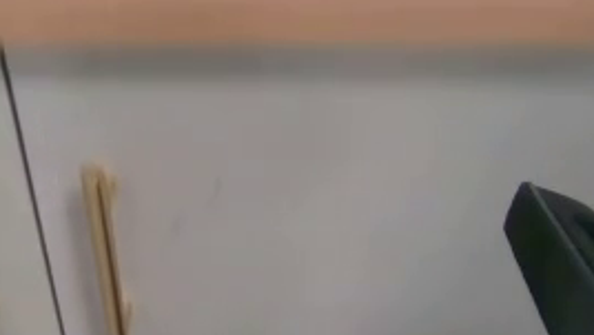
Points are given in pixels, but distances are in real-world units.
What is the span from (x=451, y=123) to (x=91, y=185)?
0.171m

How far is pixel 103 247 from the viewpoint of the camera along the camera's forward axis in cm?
36.0

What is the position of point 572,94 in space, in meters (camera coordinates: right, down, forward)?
(0.120, -0.031, 0.346)

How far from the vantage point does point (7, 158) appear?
1.141ft

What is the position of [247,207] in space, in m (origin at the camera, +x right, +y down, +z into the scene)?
(-0.027, 0.021, 0.383)

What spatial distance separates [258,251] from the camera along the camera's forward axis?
0.406 m

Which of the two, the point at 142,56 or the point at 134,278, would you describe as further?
the point at 134,278

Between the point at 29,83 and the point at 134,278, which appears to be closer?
the point at 29,83

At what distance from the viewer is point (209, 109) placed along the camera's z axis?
34.0cm

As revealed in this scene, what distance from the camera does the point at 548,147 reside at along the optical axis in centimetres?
37.1

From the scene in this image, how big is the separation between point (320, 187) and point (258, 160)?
0.122 feet

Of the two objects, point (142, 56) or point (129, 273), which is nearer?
point (142, 56)

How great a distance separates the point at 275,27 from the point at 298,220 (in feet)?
0.395

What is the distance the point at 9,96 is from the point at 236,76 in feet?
0.345

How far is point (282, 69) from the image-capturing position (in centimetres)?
32.9

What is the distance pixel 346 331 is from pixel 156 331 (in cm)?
12.0

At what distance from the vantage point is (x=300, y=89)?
0.337 meters

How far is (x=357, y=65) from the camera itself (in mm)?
329

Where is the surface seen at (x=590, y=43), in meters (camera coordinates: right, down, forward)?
(0.120, -0.050, 0.330)

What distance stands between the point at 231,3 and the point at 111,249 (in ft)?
0.464

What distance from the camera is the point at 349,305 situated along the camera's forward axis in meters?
0.440
